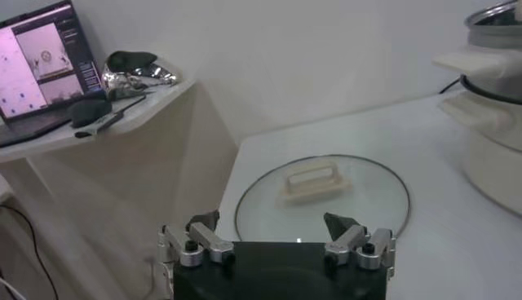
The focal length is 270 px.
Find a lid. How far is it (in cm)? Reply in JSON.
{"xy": [347, 186], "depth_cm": 41.9}
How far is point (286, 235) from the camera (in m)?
0.402
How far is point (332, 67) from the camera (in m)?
0.683
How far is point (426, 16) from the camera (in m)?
0.615
